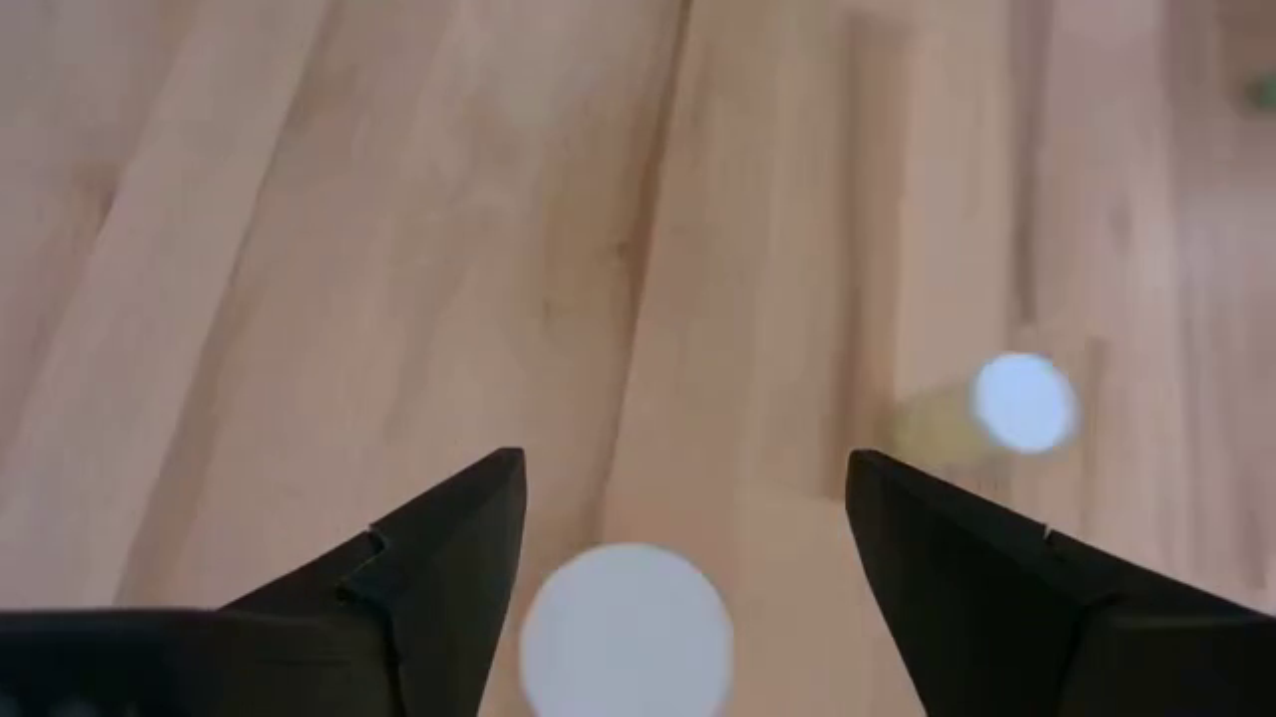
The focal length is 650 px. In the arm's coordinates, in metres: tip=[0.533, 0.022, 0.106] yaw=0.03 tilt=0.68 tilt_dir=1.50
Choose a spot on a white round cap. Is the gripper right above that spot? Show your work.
White round cap: at (627, 628)
Spot straight below the gripper: (641, 523)
Error right in the picture ~ -0.009 m
Error up in the picture ~ -0.028 m
Picture right, in the arm's axes = (cos(yaw), sin(yaw)) = (cos(0.03), sin(0.03)) = (1.000, 0.030)
Picture up, in the arm's axes = (-sin(yaw), cos(yaw)) = (-0.030, 1.000)
Move = error right * picture right + error up * picture up = -0.009 * (1.000, 0.030) + (-0.028) * (-0.030, 1.000) = (-0.008, -0.028) m
Target = tip + move = (0.533, 0.022) + (-0.008, -0.028) = (0.525, -0.006) m
Distance to move = sqrt((-0.008)**2 + (-0.028)**2) = 0.029 m
Lined up (within 0.02 m)? 0.029 >= 0.02, so no
